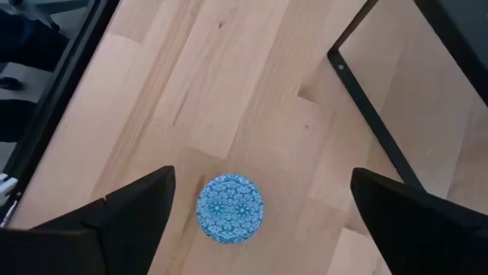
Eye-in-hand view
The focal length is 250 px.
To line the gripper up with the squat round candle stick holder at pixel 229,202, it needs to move 0.9 inches left.
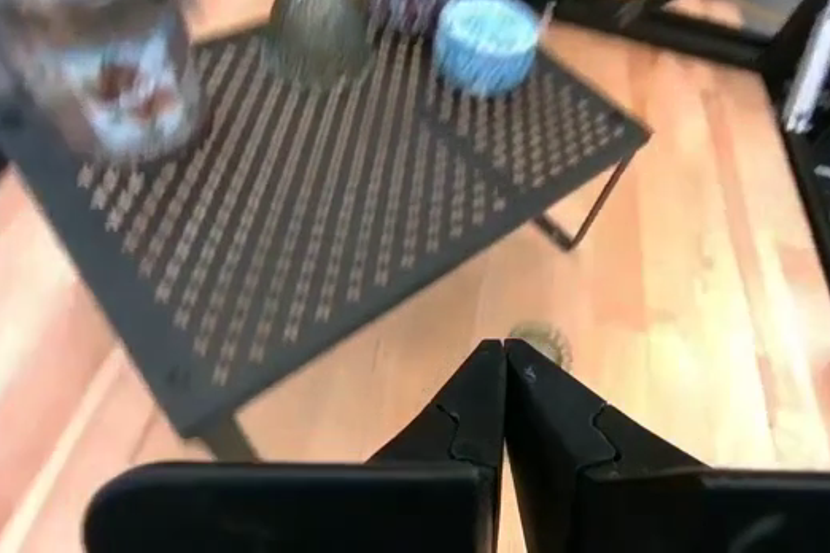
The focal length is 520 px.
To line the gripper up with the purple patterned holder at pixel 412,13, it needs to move 1.4 inches left.
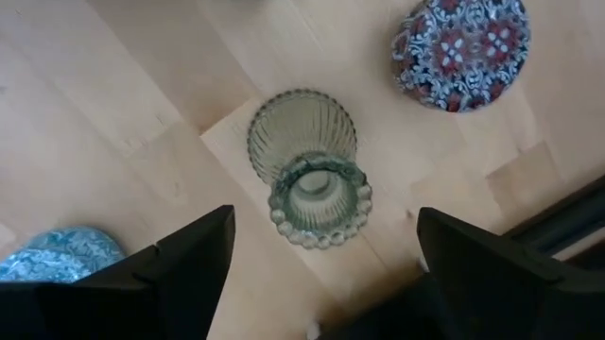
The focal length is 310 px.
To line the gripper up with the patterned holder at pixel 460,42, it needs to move 2.6 inches right.
